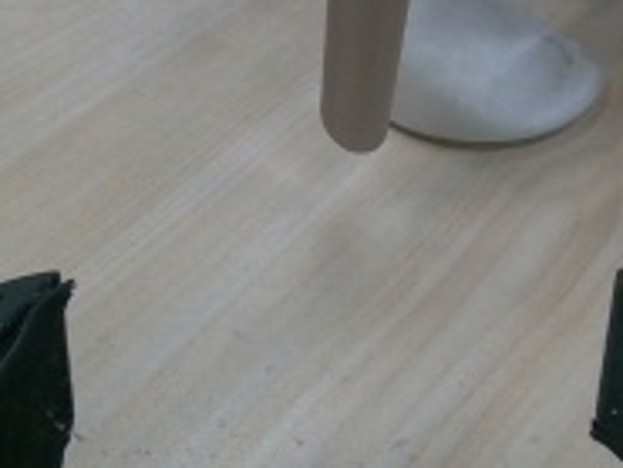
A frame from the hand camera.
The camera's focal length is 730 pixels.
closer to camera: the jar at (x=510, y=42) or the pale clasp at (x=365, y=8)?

pale clasp

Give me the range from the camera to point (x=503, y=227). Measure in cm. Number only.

19

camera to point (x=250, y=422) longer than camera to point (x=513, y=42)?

no

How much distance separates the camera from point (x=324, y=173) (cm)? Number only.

20

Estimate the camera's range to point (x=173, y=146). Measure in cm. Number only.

21

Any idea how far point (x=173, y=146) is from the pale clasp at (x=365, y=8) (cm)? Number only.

8

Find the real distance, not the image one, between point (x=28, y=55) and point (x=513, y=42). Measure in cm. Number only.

15

